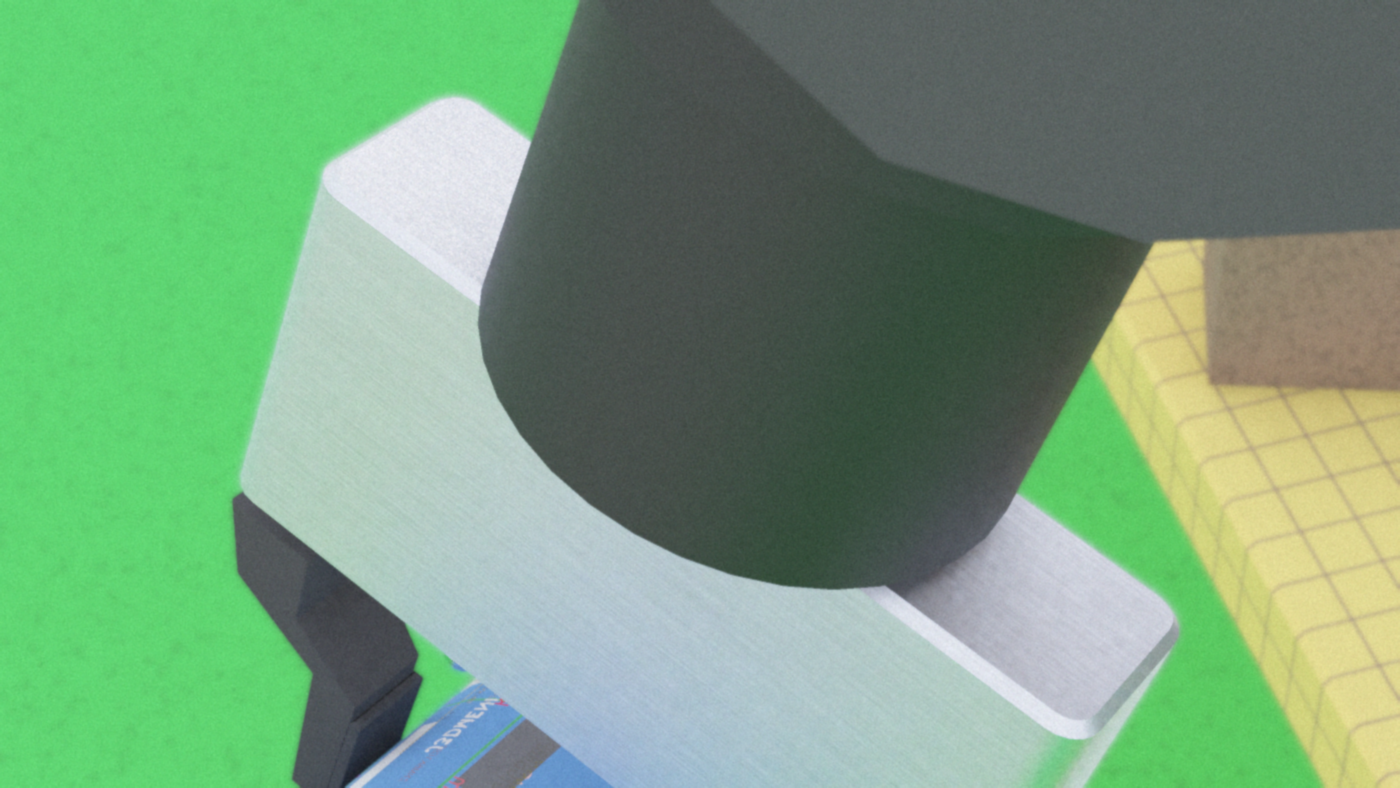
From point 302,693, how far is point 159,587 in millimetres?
127

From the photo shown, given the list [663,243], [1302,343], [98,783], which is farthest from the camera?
[98,783]

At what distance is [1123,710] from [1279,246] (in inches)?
13.57

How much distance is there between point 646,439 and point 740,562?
0.018 metres

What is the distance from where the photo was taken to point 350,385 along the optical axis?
1.118 ft

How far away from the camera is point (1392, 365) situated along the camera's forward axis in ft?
2.173

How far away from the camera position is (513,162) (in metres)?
0.339

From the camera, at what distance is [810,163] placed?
250mm

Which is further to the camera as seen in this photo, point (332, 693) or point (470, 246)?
point (332, 693)

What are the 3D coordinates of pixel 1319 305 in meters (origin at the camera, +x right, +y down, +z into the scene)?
(0.144, -0.021, 0.651)

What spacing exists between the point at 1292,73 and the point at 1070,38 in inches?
0.72

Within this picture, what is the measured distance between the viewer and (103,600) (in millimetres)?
1674

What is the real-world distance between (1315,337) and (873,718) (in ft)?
1.209

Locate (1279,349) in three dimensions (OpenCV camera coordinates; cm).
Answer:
(13.7, -1.1, 66.2)

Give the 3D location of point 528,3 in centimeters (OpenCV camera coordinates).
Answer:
(-12.7, -28.9, 207.5)

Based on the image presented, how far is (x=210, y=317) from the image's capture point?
6.058 ft

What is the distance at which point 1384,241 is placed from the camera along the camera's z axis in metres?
0.636

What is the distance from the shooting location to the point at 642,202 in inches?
10.84

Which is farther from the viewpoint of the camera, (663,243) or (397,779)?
(397,779)

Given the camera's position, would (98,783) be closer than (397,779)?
No

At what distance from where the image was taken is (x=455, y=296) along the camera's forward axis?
323 millimetres

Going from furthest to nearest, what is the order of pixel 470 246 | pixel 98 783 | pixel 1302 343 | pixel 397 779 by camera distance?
pixel 98 783, pixel 1302 343, pixel 397 779, pixel 470 246
